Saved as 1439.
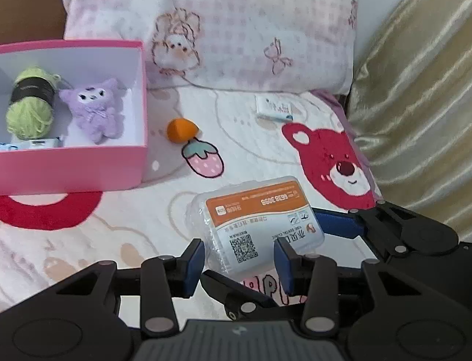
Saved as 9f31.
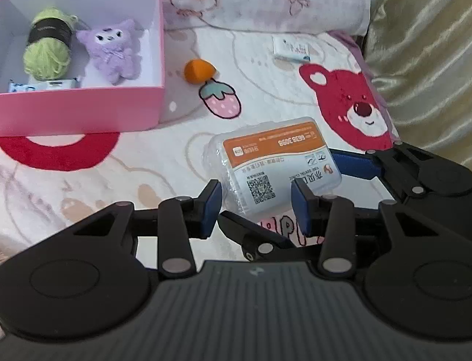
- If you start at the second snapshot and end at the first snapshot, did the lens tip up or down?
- up
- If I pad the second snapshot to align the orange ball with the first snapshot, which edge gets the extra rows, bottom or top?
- top
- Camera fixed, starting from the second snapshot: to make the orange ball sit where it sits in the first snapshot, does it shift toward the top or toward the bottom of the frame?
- toward the bottom
